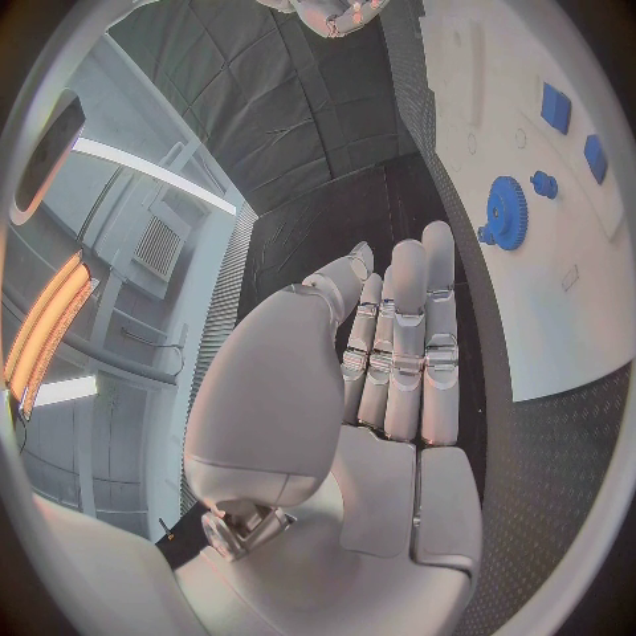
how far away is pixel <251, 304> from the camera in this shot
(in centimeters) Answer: 103.4 centimeters.
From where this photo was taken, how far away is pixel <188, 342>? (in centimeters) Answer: 139.8 centimeters.
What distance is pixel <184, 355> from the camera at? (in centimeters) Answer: 137.2 centimeters.
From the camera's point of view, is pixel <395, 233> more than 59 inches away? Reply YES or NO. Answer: NO.
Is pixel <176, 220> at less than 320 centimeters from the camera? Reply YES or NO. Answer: YES.
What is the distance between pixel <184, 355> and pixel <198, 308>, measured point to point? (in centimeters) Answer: 38.6 centimeters.
